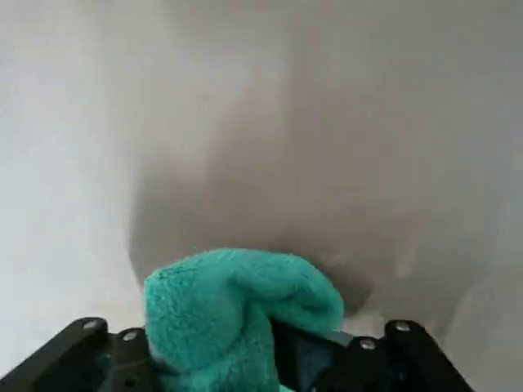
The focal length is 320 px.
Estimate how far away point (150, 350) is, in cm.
10.0
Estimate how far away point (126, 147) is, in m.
0.130
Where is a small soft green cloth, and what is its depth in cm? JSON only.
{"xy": [211, 302], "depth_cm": 10.4}
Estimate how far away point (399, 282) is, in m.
0.136
